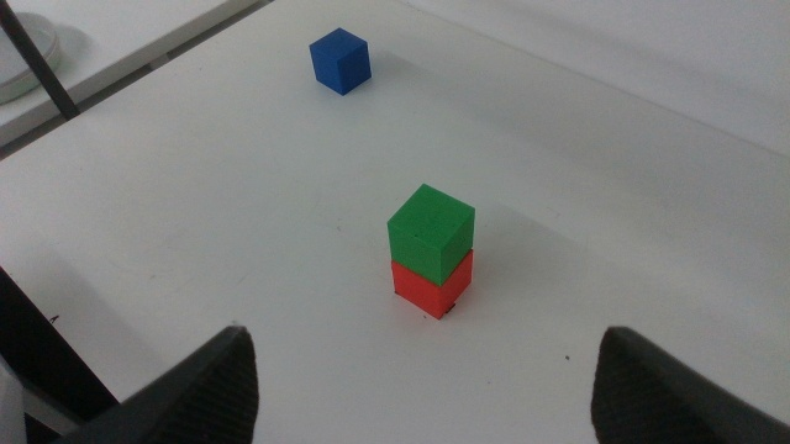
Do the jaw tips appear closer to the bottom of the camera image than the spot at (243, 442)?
no
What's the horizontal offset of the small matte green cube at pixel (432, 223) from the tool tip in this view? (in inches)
right: 0.8 inches
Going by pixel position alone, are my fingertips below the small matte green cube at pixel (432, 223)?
yes
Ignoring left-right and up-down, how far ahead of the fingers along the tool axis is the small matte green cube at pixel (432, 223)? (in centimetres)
30.1 centimetres
